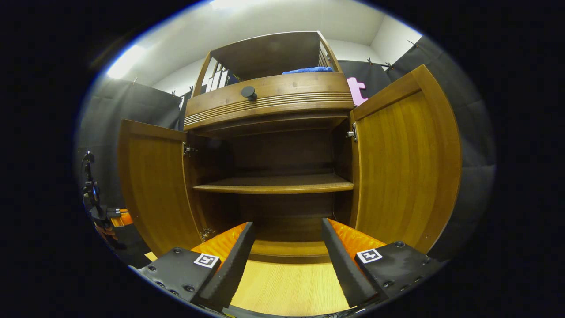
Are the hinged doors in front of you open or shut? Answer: Both wide open
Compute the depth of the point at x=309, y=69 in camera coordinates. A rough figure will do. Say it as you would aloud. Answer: Forty centimetres.
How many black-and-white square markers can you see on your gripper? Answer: Two markers
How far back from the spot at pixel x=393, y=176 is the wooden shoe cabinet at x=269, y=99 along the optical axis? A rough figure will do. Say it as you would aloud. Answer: Nineteen centimetres.
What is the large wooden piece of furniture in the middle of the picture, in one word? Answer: Cabinet
